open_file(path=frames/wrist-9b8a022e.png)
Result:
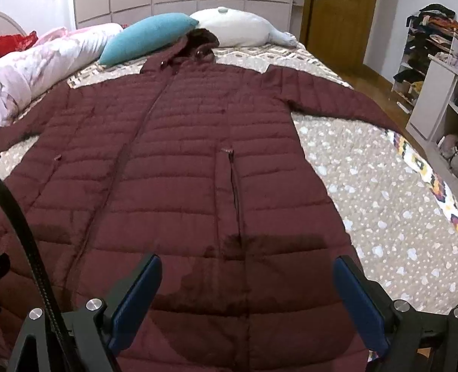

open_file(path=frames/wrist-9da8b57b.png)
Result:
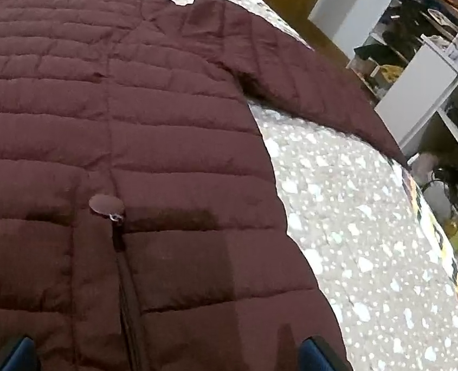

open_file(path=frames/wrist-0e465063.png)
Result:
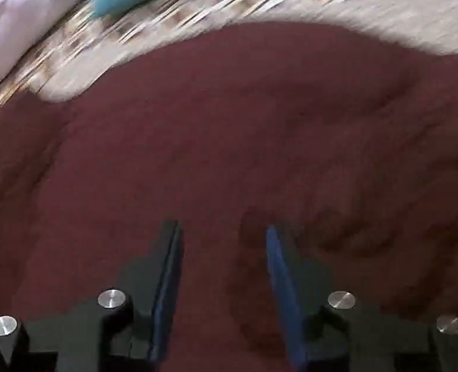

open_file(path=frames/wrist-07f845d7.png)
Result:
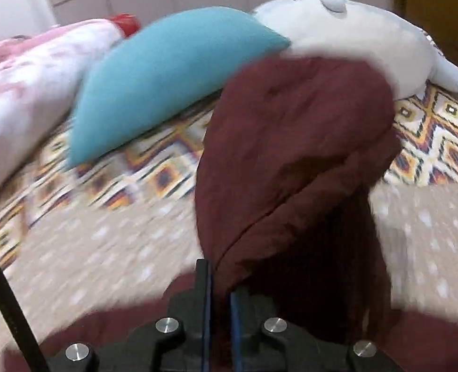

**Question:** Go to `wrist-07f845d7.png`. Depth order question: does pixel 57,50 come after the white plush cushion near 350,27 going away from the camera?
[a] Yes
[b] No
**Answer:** a

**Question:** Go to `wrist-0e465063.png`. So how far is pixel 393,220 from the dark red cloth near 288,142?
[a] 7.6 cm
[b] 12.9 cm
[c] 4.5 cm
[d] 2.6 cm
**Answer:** a

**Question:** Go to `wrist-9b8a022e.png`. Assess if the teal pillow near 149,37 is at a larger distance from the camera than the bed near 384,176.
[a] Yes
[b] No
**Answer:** a

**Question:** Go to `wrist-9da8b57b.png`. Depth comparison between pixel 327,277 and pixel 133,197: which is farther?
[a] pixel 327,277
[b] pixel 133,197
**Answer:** a

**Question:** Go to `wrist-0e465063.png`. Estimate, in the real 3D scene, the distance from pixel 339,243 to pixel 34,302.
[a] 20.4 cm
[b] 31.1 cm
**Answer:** a

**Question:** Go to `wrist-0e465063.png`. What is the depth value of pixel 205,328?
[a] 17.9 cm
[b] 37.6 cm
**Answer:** a

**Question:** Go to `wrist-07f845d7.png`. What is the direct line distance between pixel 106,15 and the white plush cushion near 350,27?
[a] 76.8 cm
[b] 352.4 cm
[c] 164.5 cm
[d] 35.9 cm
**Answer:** c

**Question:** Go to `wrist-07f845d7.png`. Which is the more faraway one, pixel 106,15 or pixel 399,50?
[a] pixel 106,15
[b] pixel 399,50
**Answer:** a

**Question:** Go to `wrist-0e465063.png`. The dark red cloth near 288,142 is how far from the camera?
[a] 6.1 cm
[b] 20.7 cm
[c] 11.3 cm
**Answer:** b

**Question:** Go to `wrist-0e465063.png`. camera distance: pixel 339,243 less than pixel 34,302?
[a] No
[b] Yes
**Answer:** b

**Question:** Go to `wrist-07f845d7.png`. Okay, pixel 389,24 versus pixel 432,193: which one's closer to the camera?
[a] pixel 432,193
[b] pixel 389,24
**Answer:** a

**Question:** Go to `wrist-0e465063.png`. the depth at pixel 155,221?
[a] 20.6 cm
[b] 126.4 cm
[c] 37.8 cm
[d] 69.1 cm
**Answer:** a

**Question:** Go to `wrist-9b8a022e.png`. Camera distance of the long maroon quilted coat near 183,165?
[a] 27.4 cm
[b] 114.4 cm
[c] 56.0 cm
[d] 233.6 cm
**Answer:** a

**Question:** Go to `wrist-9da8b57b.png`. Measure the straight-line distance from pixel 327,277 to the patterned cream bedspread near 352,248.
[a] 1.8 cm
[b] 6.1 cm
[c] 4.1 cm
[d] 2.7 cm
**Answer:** c

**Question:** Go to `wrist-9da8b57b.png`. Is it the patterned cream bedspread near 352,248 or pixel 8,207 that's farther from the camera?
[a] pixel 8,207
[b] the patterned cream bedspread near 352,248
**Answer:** b

